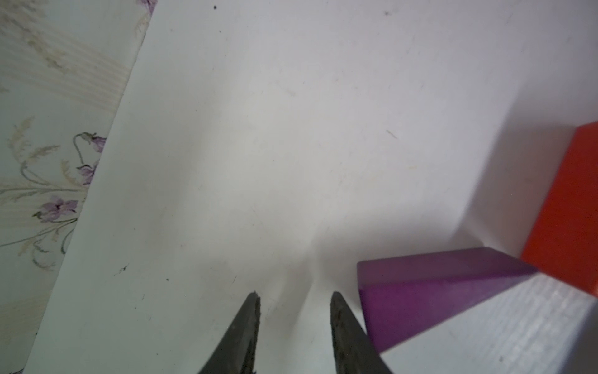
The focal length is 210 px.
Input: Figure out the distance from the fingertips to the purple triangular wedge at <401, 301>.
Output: Approx. 4.4 centimetres.
